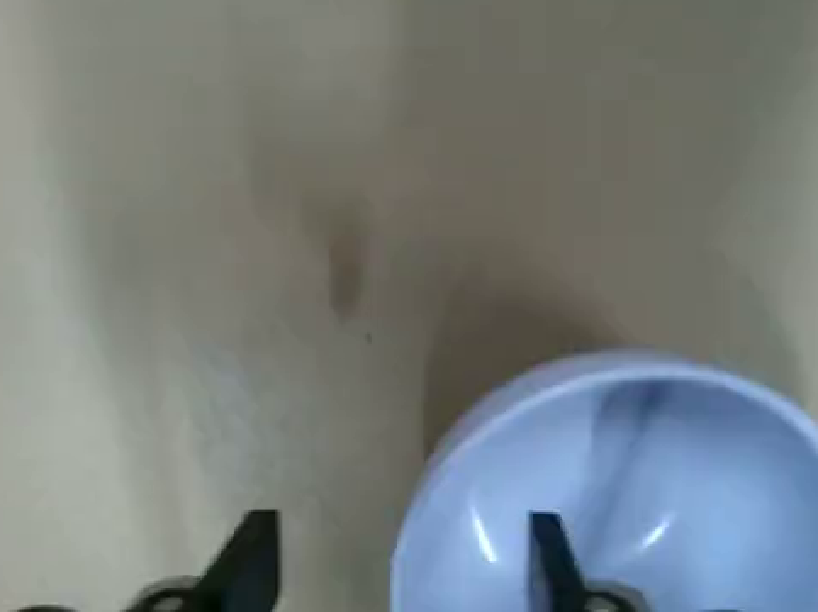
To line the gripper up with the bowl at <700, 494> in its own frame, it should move 10.1cm right and 2.1cm down.
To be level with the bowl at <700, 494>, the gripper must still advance 8.3cm.
